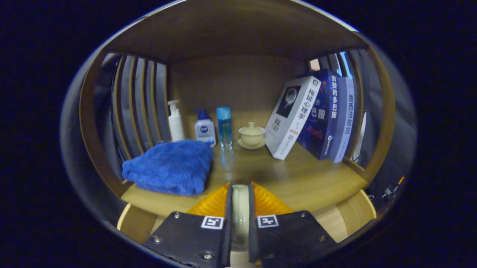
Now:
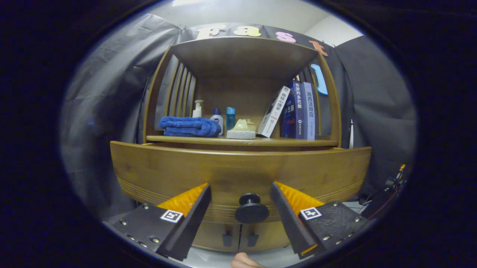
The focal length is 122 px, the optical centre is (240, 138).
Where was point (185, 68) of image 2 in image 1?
[142, 58]
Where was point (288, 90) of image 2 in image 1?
[318, 83]
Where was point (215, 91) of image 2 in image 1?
[197, 79]
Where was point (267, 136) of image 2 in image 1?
[282, 158]
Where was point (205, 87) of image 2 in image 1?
[181, 75]
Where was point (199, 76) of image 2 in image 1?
[170, 60]
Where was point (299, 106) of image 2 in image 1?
[334, 115]
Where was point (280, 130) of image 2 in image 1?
hidden
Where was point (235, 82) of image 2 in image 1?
[227, 61]
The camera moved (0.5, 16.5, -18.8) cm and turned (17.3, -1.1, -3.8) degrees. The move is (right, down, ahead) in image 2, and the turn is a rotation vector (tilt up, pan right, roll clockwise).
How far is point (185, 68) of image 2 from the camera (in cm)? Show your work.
In image 1: (142, 58)
Lens distortion: too large to triangulate
Estimated depth ≈ 43.2 cm
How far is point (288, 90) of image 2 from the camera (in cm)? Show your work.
In image 1: (318, 83)
Lens distortion: too large to triangulate
Estimated depth ≈ 45.0 cm
